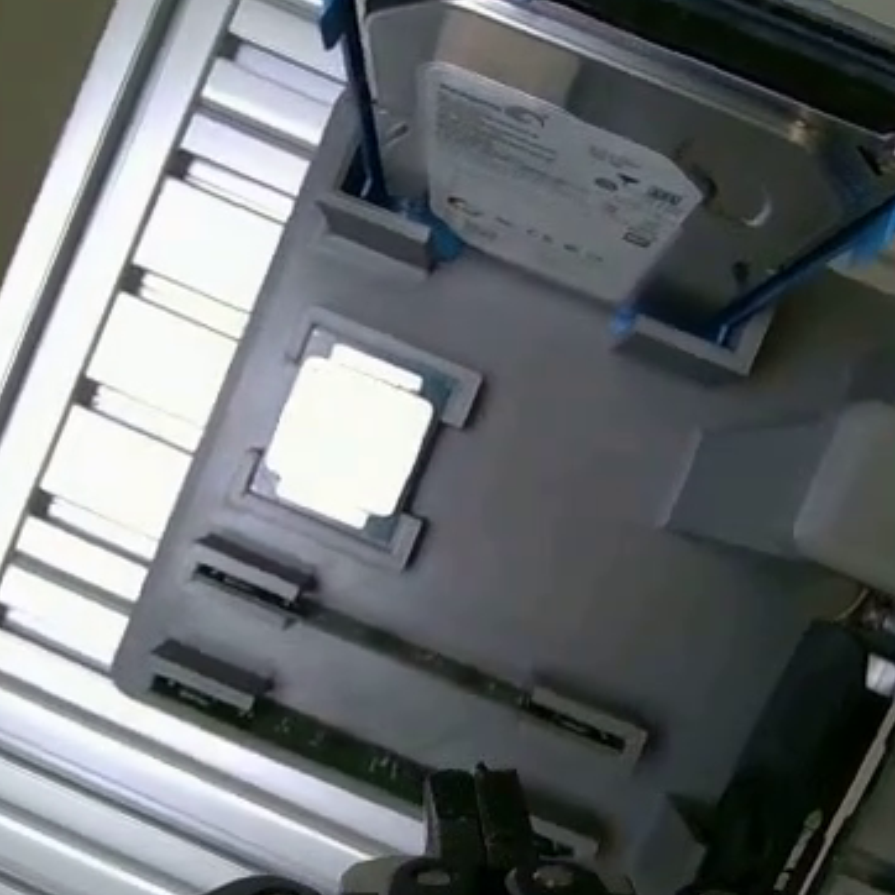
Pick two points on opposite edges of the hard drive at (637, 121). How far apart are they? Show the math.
Actual span: about 9.8 cm
Opposite edges: (361, 6), (867, 217)
Span in the image = sqrt((867 - 361)^2 + (217 - 6)^2) = 548 px
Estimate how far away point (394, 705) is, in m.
0.307
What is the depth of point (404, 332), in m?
0.301
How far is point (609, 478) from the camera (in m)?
0.300
